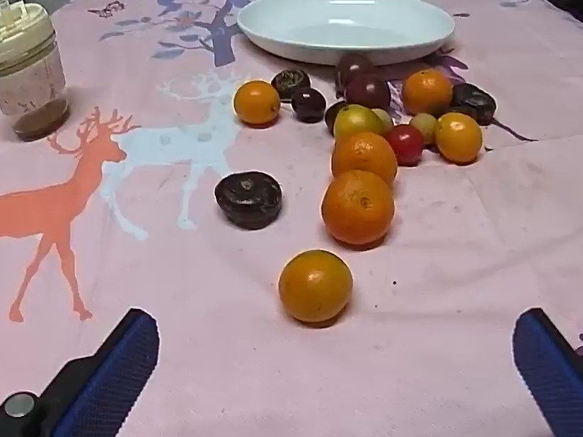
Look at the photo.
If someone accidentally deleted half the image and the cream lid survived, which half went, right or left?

right

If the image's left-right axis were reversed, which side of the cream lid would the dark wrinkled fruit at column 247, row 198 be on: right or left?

left

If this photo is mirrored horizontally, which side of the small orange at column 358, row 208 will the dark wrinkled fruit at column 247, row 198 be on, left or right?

right

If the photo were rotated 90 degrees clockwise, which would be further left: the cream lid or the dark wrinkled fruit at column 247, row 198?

the dark wrinkled fruit

